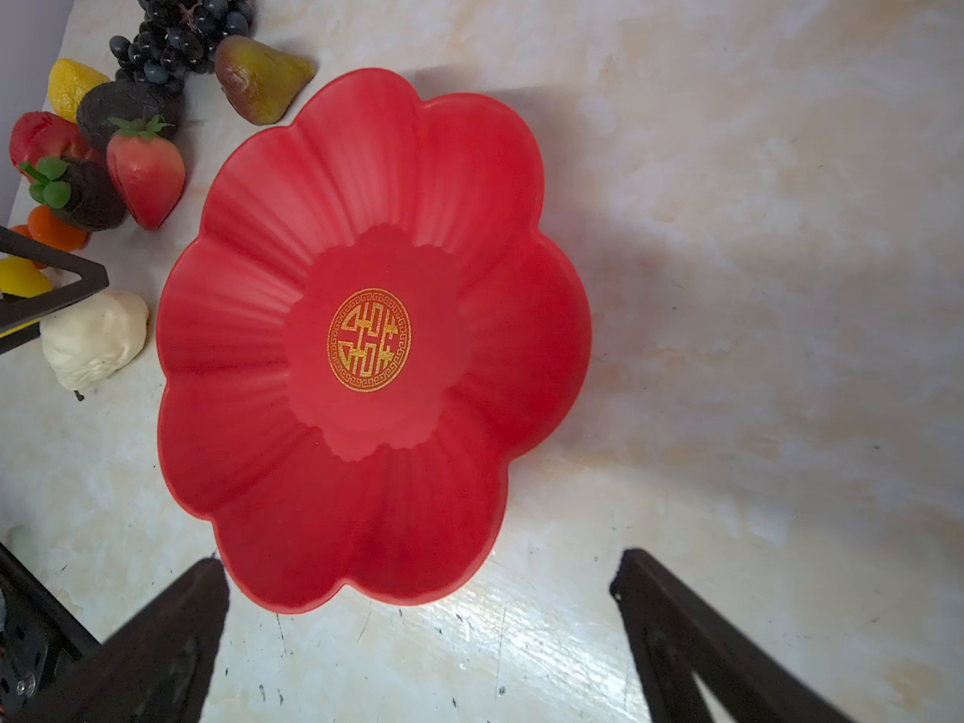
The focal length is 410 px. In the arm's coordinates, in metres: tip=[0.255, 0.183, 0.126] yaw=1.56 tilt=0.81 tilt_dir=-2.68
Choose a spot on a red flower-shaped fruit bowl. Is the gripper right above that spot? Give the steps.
Red flower-shaped fruit bowl: pixel (374, 320)
Where the gripper would land: (499, 533)
Offset right in the picture ≈ -0.086 m
Offset up in the picture ≈ 0.101 m
Picture right, in the arm's axes = (cos(yaw), sin(yaw)) = (cos(1.56), sin(1.56)) = (0.011, 1.000)
Picture up, in the arm's axes = (-sin(yaw), cos(yaw)) = (-1.000, 0.011)
Move = offset right × picture right + offset up × picture up = -0.086 × (0.011, 1.000) + 0.101 × (-1.000, 0.011) = (-0.102, -0.085) m
Target = tip + move = (0.255, 0.183) + (-0.102, -0.085) = (0.153, 0.098) m
Length of the move = √((-0.102)² + (-0.085)²) = 0.133 m
Lined up (within 0.02 m)? 0.133 ≥ 0.02, so no
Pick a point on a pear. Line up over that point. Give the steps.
Pear: pixel (262, 76)
Where the gripper would land: (499, 533)
Offset right in the picture ≈ -0.159 m
Offset up in the picture ≈ 0.264 m
Picture right, in the arm's axes = (cos(yaw), sin(yaw)) = (cos(1.56), sin(1.56)) = (0.011, 1.000)
Picture up, in the arm's axes = (-sin(yaw), cos(yaw)) = (-1.000, 0.011)
Move = offset right × picture right + offset up × picture up = -0.159 × (0.011, 1.000) + 0.264 × (-1.000, 0.011) = (-0.266, -0.156) m
Target = tip + move = (0.255, 0.183) + (-0.266, -0.156) = (-0.011, 0.027) m
Length of the move = √((-0.266)² + (-0.156)²) = 0.308 m
Lined up before moving (within 0.02 m)? 0.308 ≥ 0.02, so no
